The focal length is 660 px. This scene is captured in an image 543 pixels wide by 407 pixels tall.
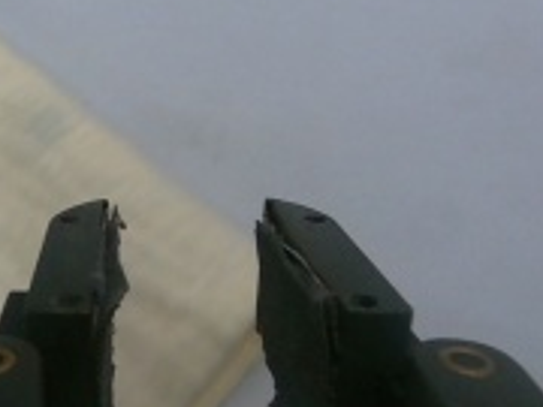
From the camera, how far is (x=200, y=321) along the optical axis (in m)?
0.165

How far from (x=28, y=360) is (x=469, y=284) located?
14.1cm

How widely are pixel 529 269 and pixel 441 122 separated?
0.053 m

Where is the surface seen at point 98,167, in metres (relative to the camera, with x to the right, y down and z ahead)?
(-0.051, -0.011, 0.188)

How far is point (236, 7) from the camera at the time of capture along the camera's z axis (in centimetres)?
23.5

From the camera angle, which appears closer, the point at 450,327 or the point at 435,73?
the point at 450,327

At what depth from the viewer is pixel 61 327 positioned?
0.071 meters

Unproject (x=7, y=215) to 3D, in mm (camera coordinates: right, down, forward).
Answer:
(-74, 3, 176)

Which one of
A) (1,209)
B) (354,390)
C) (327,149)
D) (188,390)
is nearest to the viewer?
(354,390)

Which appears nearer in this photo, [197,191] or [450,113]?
[197,191]

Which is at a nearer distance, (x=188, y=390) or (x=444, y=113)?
(x=188, y=390)

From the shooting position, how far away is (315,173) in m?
0.198

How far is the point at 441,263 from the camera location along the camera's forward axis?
18.8cm

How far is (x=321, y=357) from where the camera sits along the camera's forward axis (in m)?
0.078

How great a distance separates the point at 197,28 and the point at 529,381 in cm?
17.9

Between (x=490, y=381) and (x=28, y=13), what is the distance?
0.664ft

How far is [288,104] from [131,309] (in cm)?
8.5

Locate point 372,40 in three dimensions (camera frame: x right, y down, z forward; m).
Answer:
(0.032, -0.055, 0.234)

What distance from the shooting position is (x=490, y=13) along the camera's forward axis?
250mm

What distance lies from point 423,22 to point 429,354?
18.7cm

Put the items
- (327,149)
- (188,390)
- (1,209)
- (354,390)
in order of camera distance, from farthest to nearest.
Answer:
1. (327,149)
2. (1,209)
3. (188,390)
4. (354,390)

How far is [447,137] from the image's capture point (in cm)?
21.4

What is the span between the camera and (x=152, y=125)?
200mm
